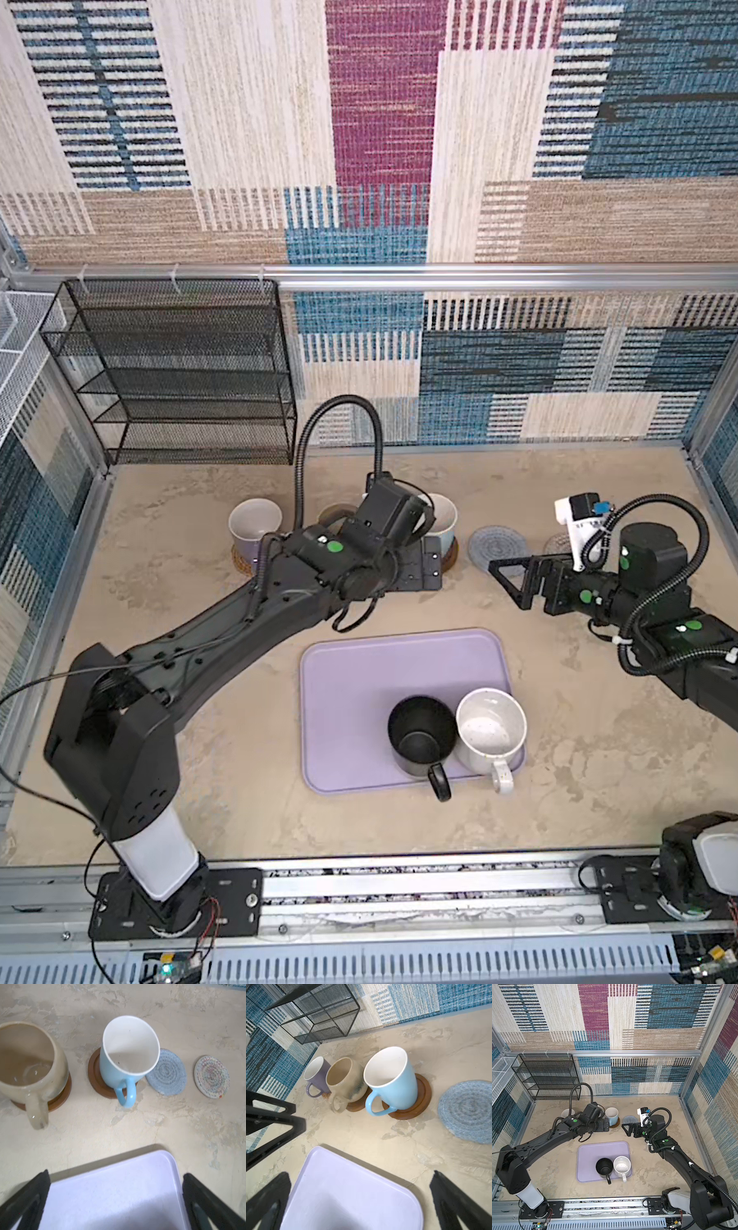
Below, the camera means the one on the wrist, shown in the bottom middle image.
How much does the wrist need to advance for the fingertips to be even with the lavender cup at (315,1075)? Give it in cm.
35.6 cm.

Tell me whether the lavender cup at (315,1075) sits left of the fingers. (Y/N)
Y.

